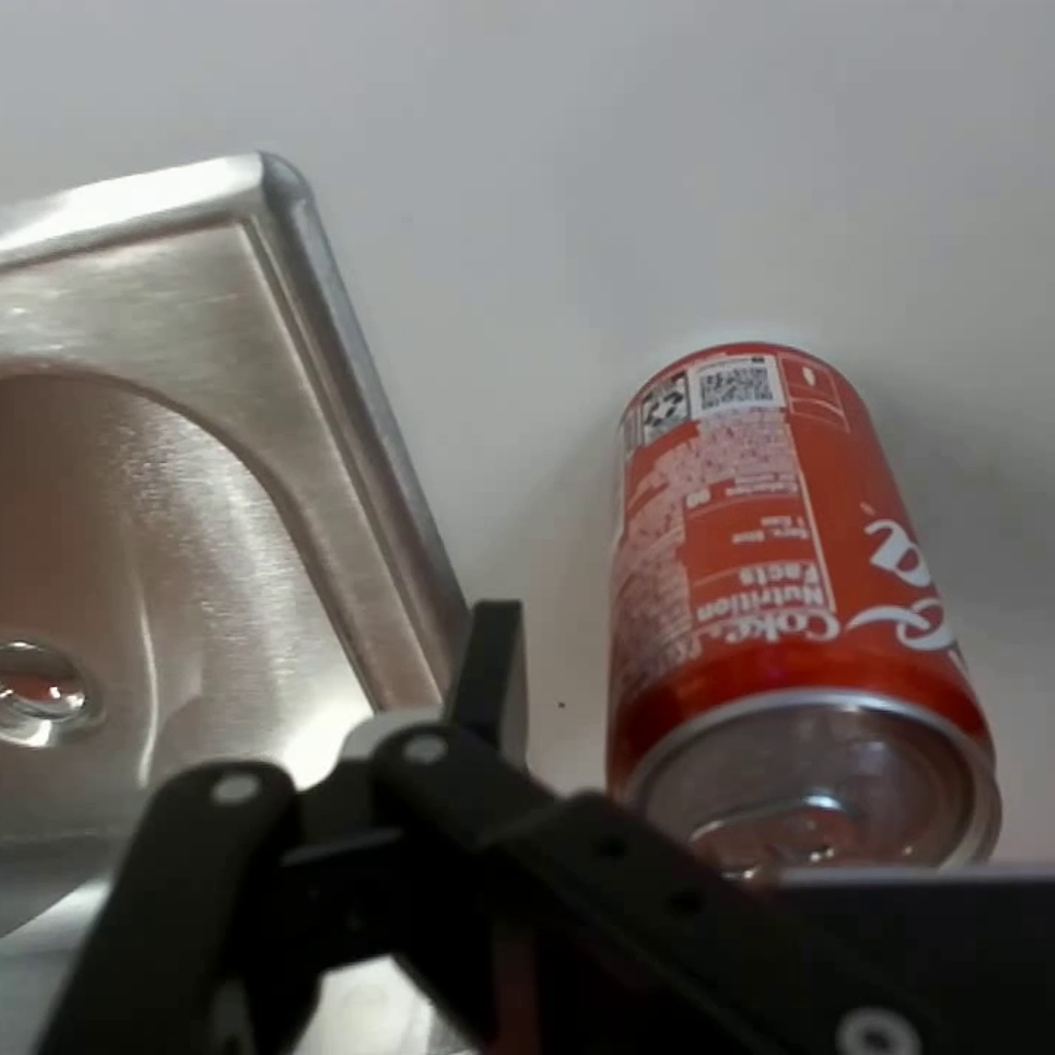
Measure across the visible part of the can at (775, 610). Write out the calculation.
True span ≈ 5.0 cm
Edges: (608, 625), (941, 597)
Span in the image = √((941 - 608)² + (625 - 597)²) = 334 px
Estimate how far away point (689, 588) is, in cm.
15.6
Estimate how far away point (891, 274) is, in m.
0.209
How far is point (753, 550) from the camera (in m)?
0.156
